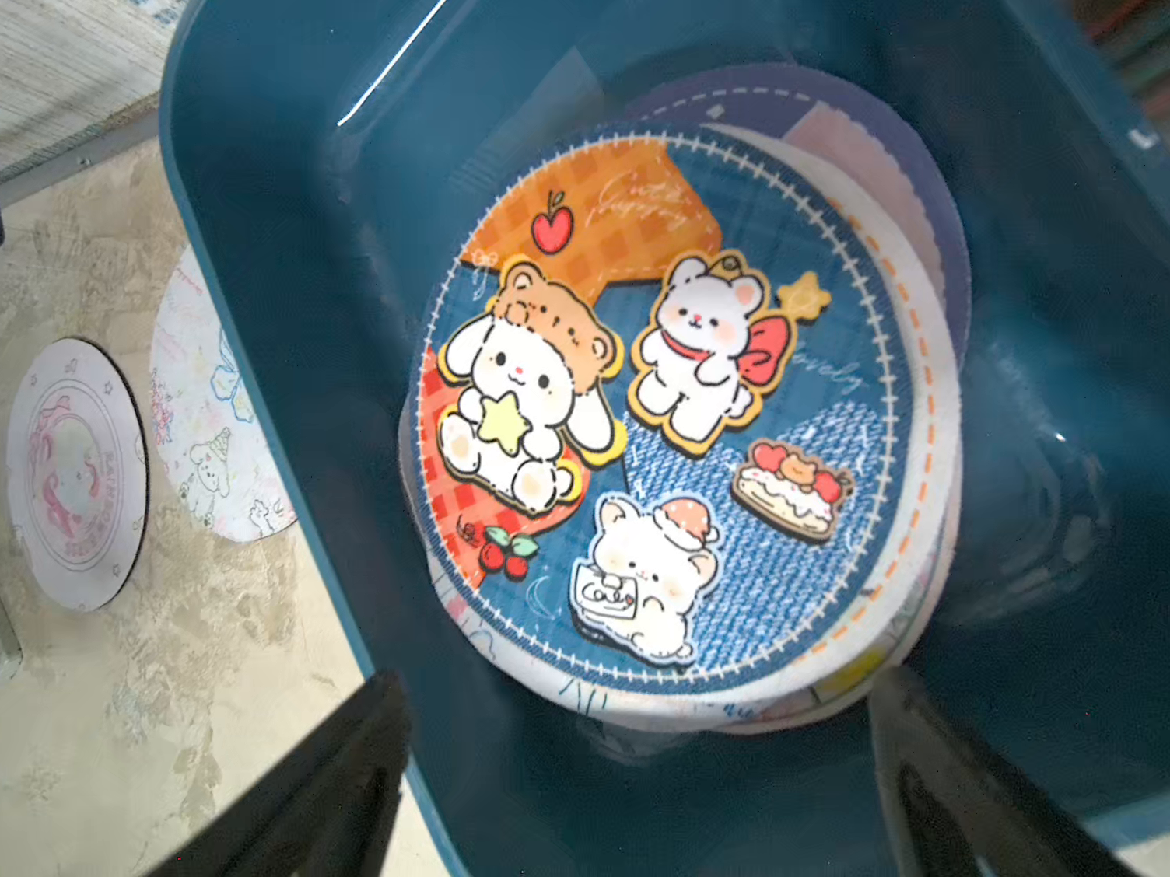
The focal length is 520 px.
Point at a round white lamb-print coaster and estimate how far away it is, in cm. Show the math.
Location: (206, 429)
Opposite edges: (159, 310), (248, 541)
Apparent size = √((248 - 159)² + (541 - 310)²) = 248 px
Physical size ≈ 15.6 cm
Distance = focal length × physical size / apparent size = 520 × 15.6 / 248 = 32.7 cm
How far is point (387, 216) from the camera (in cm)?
26.6
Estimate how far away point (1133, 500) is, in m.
0.15
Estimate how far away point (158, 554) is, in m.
0.34
